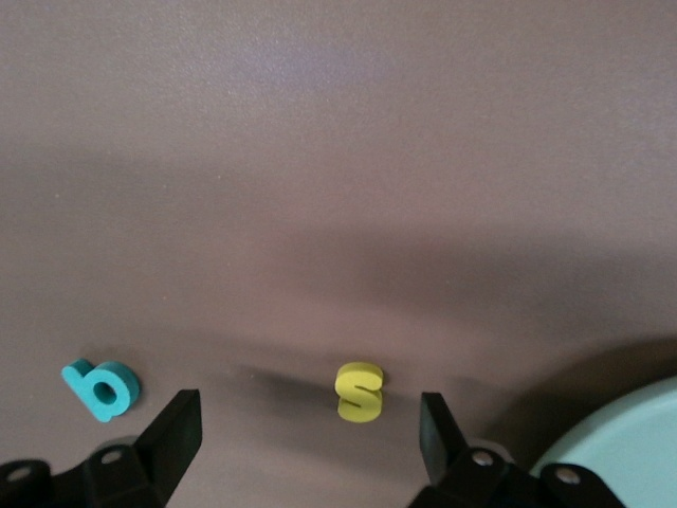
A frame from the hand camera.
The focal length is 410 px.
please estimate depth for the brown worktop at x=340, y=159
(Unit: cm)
about 16.0 cm
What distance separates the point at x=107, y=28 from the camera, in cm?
about 15.8 cm
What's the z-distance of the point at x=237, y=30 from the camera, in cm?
about 15.3 cm
